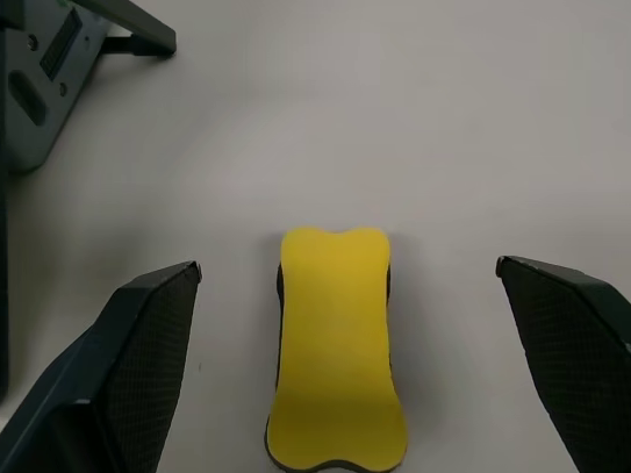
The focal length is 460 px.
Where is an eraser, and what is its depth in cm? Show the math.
Pixel: (335, 346)
Opposite edges: (336, 233), (336, 466)
Apparent size = 466 - 233 = 233 px
Real size ~ 6.8 cm
Depth = focal length * real size / apparent size = 460 * 6.8 / 233 = 13.4 cm
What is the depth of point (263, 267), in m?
0.159
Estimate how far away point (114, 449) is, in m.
0.062
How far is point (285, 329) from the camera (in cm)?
13.2
